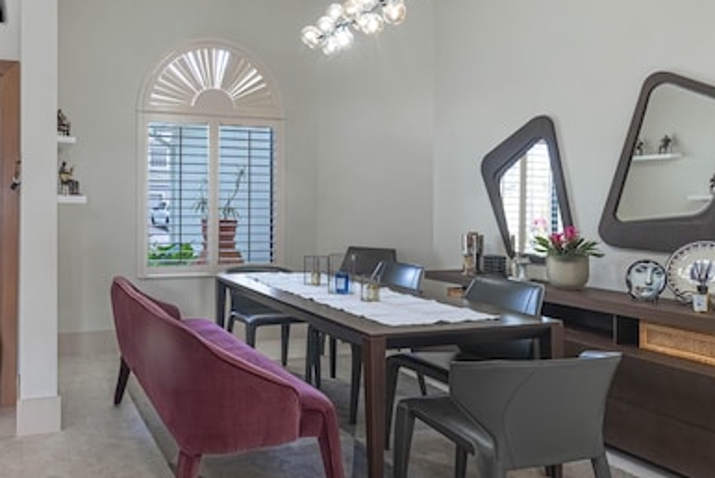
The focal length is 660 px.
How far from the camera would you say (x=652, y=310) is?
3463 mm

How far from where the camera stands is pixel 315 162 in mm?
6001

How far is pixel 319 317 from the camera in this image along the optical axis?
2.92 metres

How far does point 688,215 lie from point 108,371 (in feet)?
12.4

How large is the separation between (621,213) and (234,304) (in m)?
2.50

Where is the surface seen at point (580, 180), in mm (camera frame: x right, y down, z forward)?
(1402, -386, 4452)

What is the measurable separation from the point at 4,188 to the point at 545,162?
349cm

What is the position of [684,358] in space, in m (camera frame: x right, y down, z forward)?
(1.48, 0.54, 3.37)

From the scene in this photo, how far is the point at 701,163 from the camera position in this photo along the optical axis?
12.2 feet

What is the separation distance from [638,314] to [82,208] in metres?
3.89

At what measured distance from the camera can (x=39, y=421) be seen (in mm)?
3418

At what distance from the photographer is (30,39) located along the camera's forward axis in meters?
3.27

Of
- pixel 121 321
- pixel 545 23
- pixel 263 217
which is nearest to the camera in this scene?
pixel 121 321

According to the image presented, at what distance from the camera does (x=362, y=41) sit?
5807 millimetres

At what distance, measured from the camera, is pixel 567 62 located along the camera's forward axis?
4.45 m

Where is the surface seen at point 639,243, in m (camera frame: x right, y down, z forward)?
(1.57, 0.01, 4.01)

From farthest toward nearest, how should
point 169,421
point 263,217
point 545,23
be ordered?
point 263,217 → point 545,23 → point 169,421

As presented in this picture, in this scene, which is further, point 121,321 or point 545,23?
point 545,23

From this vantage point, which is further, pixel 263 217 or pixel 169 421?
pixel 263 217

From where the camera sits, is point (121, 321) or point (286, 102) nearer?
point (121, 321)

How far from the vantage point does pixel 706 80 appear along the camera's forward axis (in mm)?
3670

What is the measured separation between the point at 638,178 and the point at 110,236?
378 centimetres

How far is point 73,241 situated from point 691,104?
168 inches
